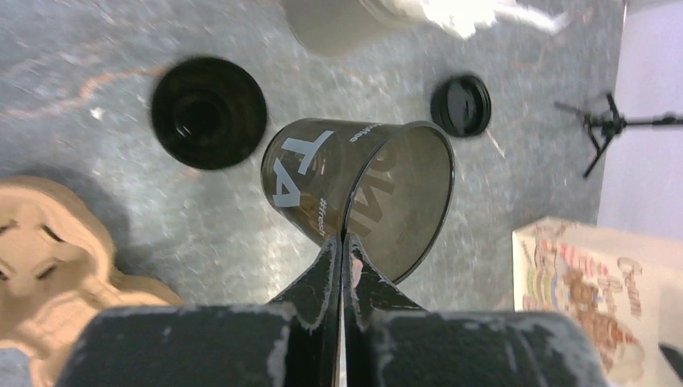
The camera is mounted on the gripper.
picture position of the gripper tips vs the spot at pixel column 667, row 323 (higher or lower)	higher
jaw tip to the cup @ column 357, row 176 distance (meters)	0.028
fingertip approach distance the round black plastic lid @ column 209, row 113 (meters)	0.161
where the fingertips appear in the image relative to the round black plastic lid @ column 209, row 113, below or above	below
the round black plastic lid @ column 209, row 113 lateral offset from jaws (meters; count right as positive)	-0.114
